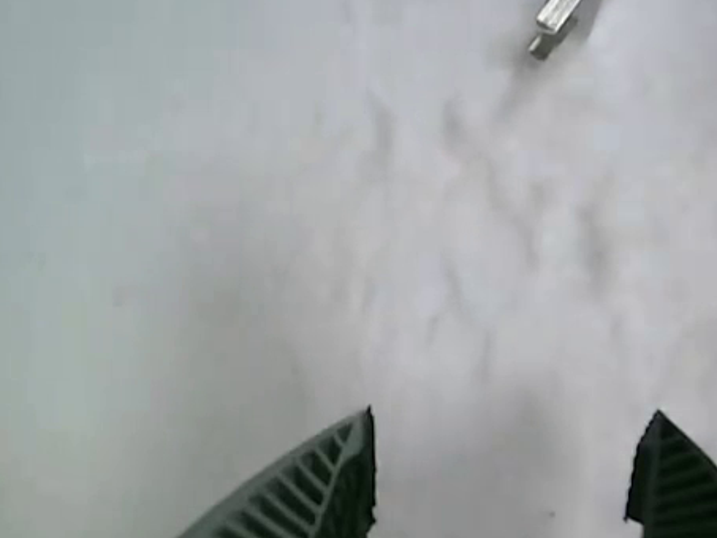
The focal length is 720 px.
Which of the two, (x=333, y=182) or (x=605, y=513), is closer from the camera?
(x=605, y=513)

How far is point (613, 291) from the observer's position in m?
0.146

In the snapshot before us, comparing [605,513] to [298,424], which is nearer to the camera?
[605,513]

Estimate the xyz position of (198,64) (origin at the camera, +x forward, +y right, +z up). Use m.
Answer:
(0.204, -0.044, 0.056)

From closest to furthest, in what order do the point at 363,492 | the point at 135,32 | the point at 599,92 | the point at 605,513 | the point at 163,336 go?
the point at 363,492 → the point at 605,513 → the point at 599,92 → the point at 163,336 → the point at 135,32

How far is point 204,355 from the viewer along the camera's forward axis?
0.581 feet

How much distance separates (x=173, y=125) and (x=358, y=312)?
7.8 centimetres

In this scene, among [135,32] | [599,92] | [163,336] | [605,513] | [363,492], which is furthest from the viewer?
[135,32]

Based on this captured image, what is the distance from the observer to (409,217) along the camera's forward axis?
0.168m

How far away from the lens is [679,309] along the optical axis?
14.1 centimetres

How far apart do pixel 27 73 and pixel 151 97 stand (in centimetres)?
4.8

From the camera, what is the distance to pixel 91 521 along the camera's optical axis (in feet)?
0.577

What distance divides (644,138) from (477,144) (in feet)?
0.120

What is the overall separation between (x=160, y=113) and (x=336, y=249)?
6.9cm

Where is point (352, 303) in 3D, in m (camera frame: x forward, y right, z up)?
(0.166, -0.001, -0.008)

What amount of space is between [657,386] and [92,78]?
17.5cm

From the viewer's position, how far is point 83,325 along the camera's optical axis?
0.193 meters

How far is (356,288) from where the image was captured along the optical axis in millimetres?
167

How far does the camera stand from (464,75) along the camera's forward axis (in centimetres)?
17.3

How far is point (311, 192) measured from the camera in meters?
0.179

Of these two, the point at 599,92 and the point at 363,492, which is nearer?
the point at 363,492

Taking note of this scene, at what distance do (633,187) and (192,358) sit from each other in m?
0.110

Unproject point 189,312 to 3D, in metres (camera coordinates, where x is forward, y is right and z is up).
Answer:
(0.182, -0.042, -0.011)
